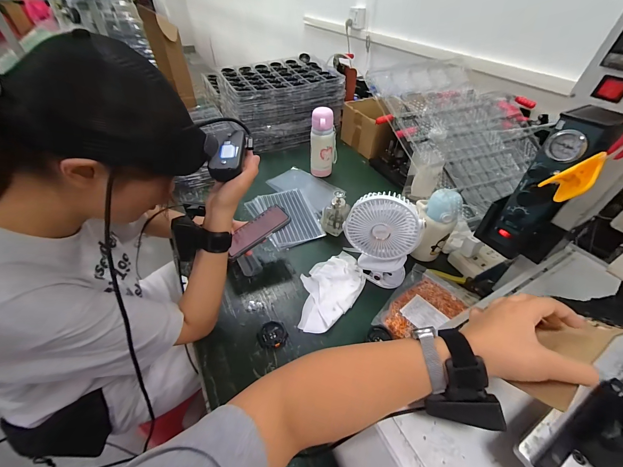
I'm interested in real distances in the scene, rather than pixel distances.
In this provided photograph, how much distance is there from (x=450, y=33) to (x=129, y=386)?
1523 mm

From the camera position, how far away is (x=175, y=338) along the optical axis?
421 mm

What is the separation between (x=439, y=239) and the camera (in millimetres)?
603

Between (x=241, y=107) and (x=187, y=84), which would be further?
(x=187, y=84)

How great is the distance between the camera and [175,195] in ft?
2.501

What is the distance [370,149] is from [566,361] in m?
0.862

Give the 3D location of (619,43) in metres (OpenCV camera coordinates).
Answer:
(0.360, -0.222, 0.308)

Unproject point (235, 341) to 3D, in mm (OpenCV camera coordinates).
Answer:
(-141, 201, 490)

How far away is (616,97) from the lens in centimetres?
32.6

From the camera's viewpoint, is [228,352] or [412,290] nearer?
[228,352]

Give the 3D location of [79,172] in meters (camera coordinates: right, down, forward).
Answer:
(-0.272, -0.071, 0.309)

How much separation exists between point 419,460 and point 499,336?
0.151m

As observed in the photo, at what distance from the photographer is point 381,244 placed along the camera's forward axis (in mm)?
563

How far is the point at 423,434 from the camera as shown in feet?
0.938

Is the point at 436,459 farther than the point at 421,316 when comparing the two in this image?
No

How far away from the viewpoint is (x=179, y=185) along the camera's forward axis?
0.775 m

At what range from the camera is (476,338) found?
263 millimetres

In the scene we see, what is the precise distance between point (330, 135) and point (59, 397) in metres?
0.872

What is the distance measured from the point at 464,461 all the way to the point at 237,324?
393 mm

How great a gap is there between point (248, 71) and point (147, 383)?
107.8cm

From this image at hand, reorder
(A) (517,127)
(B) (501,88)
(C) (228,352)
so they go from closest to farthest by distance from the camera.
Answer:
(C) (228,352)
(A) (517,127)
(B) (501,88)

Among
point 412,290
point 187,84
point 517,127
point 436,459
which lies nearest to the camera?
point 436,459

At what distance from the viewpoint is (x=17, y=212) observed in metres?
0.325
